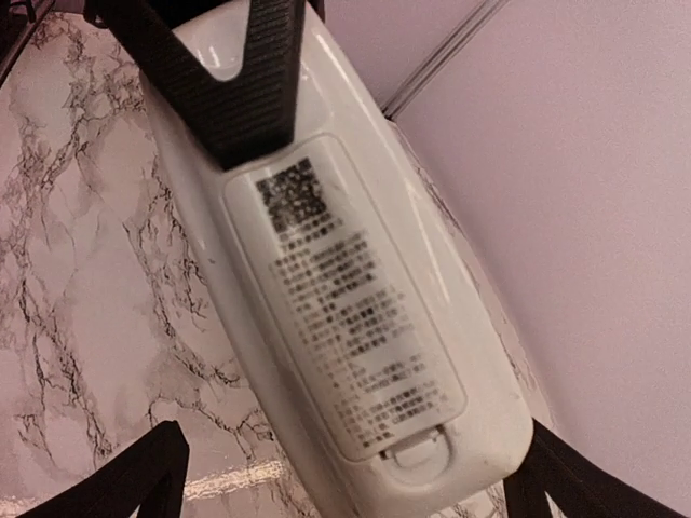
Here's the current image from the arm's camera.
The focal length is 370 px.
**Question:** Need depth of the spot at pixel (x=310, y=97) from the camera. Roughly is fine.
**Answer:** 7 cm

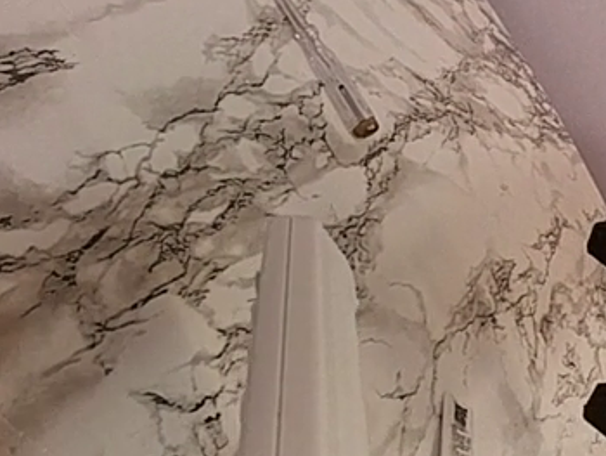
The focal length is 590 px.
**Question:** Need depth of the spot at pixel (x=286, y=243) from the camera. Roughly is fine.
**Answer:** 13 cm

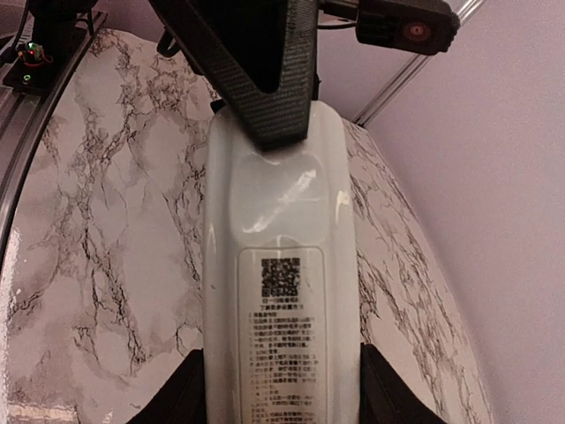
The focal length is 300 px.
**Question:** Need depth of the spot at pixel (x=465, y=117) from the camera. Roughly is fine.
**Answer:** 60 cm

